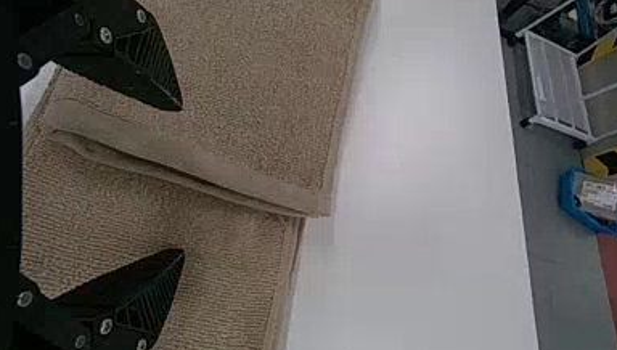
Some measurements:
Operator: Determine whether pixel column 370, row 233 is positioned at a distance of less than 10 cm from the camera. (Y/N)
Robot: N
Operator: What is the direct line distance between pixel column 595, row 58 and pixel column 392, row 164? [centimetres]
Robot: Roughly 224.6 cm.
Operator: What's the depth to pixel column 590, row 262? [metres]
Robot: About 1.573 m.
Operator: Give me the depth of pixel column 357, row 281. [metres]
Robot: About 0.238 m.
